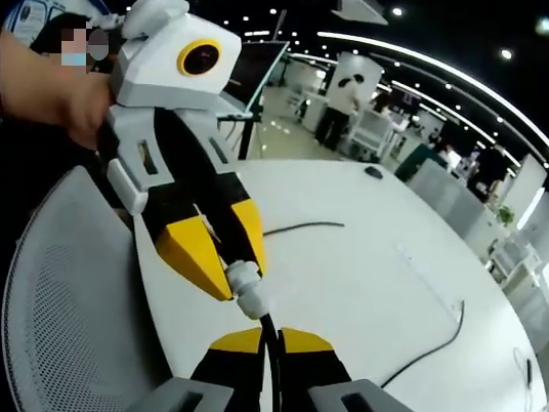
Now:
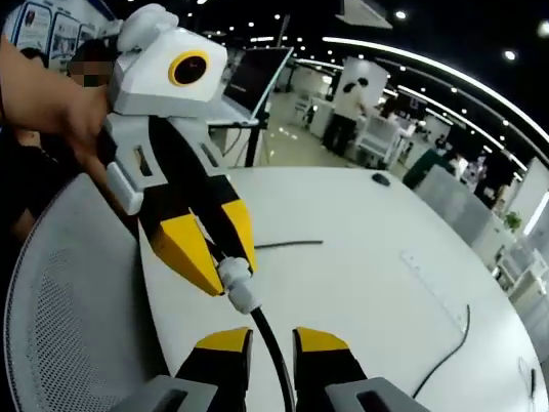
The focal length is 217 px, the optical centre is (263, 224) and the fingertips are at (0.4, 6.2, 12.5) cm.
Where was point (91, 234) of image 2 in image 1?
[88, 228]
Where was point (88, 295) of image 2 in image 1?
[85, 290]
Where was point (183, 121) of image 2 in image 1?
[192, 113]
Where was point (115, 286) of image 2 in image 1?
[111, 282]
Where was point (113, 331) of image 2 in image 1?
[110, 327]
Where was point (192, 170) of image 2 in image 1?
[200, 167]
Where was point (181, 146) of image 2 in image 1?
[189, 140]
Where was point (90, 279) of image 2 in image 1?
[87, 274]
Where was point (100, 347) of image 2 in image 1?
[99, 344]
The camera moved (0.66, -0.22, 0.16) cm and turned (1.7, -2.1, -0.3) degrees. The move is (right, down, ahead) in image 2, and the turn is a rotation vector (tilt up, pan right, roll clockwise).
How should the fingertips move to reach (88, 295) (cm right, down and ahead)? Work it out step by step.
In image 1: (85, 290)
Lens distortion: too large to triangulate
Depth by eye ≈ 18.5 cm
Right of the camera ≈ -20.9 cm
Down from the camera ≈ 8.5 cm
From the fingertips = (right, down, depth) − fingertips = (-20.9, 8.5, 18.5) − (0.4, 6.2, 12.5) = (-21.3, 2.3, 6.0) cm
Between the fingers? no
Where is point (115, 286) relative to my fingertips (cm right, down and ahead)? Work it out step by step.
In image 1: (111, 282)
Lens distortion: too large to triangulate
Depth by eye ≈ 24.5 cm
Right of the camera ≈ -21.0 cm
Down from the camera ≈ 8.8 cm
From the fingertips = (right, down, depth) − fingertips = (-21.0, 8.8, 24.5) − (0.4, 6.2, 12.5) = (-21.4, 2.6, 12.0) cm
Between the fingers? no
